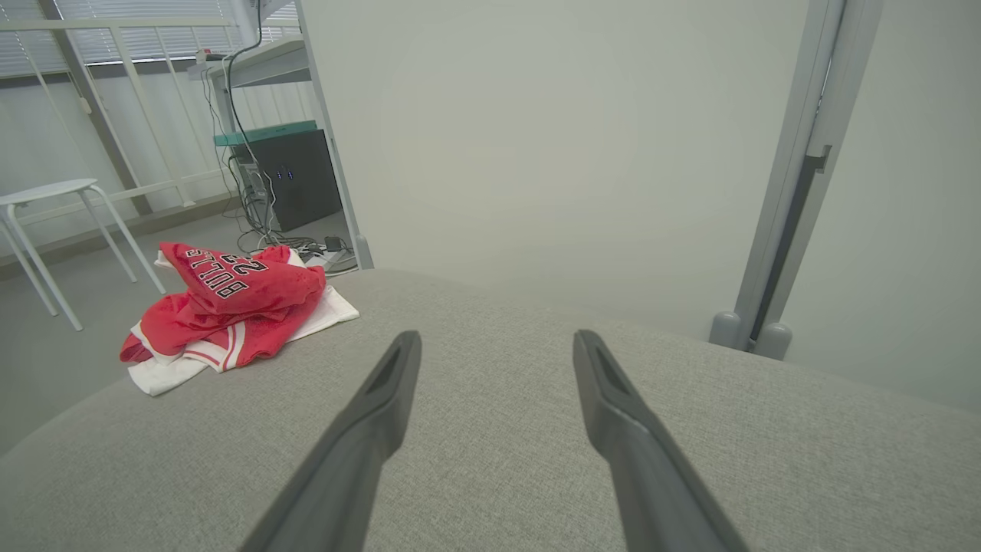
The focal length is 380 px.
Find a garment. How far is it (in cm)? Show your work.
Pixel: (219, 324)
Endpoints: (221, 370), (224, 254)
Size in the image = √((224 − 221)² + (370 − 254)²) = 116 px
Actual size ≈ 11.8 cm
Distance = focal length × actual size / size in the image = 380 × 11.8 / 116 = 38.7 cm
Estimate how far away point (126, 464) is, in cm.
28.7
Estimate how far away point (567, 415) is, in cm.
28.1
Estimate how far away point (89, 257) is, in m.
2.202
